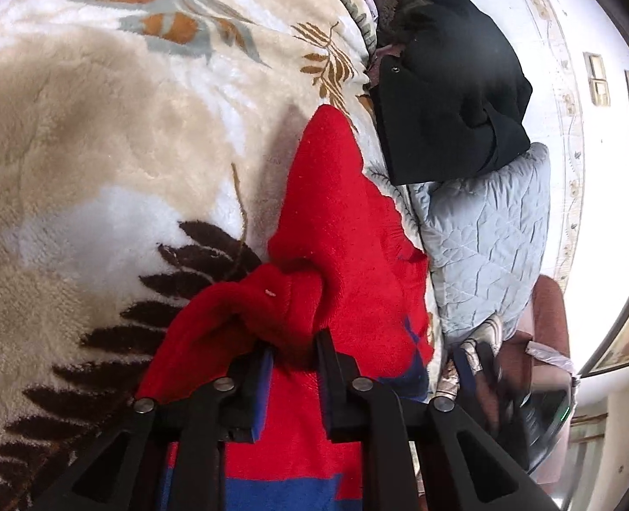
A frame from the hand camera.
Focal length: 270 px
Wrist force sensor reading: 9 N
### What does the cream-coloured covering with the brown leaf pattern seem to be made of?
Soft, plush fabric

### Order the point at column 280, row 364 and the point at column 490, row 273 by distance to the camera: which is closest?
The point at column 280, row 364.

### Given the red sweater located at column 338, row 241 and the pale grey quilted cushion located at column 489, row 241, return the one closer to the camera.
The red sweater.

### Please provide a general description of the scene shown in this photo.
A dark gripper with two jaws is positioned over a knitted garment lying on a soft, leaf-patterned covering. Further away are a pale quilted item, a dark piece of fabric and some footwear. The room appears tilted because of the angle of the camera.

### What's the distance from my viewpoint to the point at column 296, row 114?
17.2cm.

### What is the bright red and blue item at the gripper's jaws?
A knitted garment, apparently a sweater

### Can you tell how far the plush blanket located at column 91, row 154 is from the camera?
5.5cm.

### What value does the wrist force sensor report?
9 N

